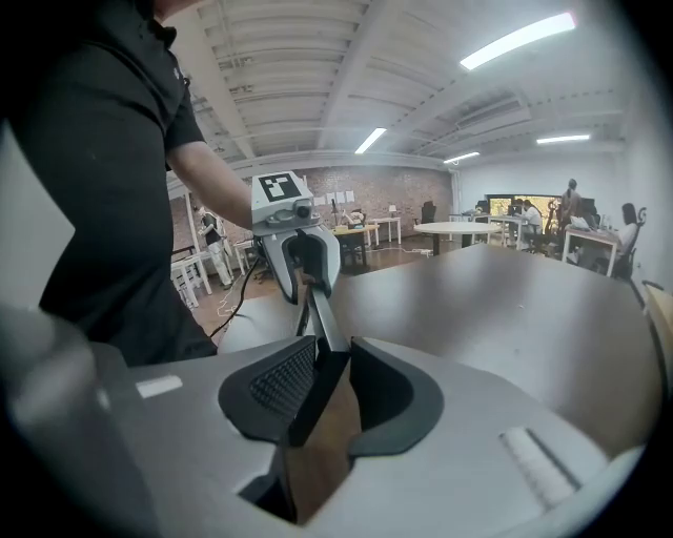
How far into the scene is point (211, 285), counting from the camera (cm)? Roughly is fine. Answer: 291 centimetres
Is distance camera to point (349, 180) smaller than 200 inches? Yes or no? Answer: yes
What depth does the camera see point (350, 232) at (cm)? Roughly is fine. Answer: 221 centimetres
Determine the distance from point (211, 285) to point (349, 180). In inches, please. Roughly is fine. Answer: 169 inches
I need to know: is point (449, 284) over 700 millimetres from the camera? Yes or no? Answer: no
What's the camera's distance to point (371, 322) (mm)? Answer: 293 millimetres
